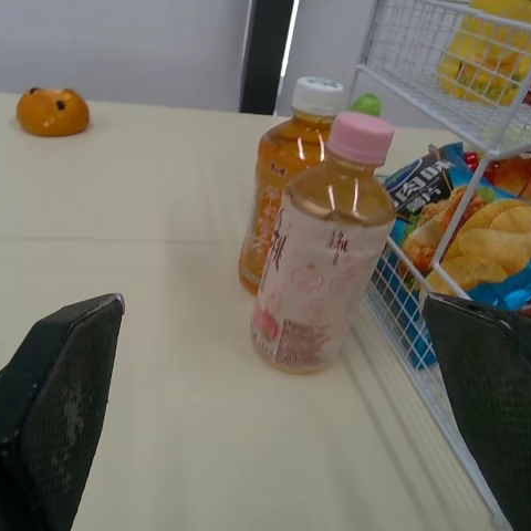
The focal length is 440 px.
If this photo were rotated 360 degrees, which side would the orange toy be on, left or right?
Left
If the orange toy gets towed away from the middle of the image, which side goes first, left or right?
Left
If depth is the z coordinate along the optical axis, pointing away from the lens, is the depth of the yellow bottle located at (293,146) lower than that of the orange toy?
Yes
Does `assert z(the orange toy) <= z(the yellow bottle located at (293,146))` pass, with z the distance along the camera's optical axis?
No
